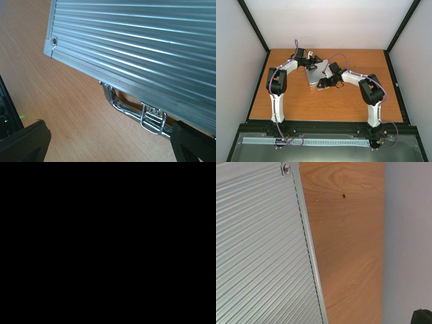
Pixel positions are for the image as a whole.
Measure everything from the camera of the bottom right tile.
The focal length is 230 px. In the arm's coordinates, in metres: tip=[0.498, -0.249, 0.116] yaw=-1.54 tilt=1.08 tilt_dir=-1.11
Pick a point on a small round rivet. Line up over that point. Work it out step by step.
Small round rivet: at (286, 169)
Where the gripper would land: (231, 305)
Offset right in the picture ≈ 0.045 m
Offset up in the picture ≈ 0.078 m
Picture right, in the arm's axes = (cos(yaw), sin(yaw)) = (cos(-1.54), sin(-1.54)) = (0.031, -1.000)
Picture up, in the arm's axes = (-sin(yaw), cos(yaw)) = (1.000, 0.031)
Move = offset right · picture right + offset up · picture up = 0.045 · (0.031, -1.000) + 0.078 · (1.000, 0.031) = (0.079, -0.043) m
New position = tip + move = (0.498, -0.249) + (0.079, -0.043) = (0.577, -0.292) m
Distance to move = √(0.079² + (-0.043)²) = 0.090 m
Lined up already (within 0.02 m)? 0.090 ≥ 0.02, so no
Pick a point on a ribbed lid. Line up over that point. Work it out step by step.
Ribbed lid: at (217, 257)
Where the gripper would land: (231, 305)
Offset right in the picture ≈ -0.007 m
Offset up in the picture ≈ 0.025 m
Picture right, in the arm's axes = (cos(yaw), sin(yaw)) = (cos(-1.54), sin(-1.54)) = (0.031, -1.000)
Picture up, in the arm's axes = (-sin(yaw), cos(yaw)) = (1.000, 0.031)
Move = offset right · picture right + offset up · picture up = -0.007 · (0.031, -1.000) + 0.025 · (1.000, 0.031) = (0.025, 0.008) m
New position = tip + move = (0.498, -0.249) + (0.025, 0.008) = (0.523, -0.241) m
Distance to move = √(0.025² + 0.008²) = 0.026 m
Lined up already (within 0.02 m)? 0.026 ≥ 0.02, so no
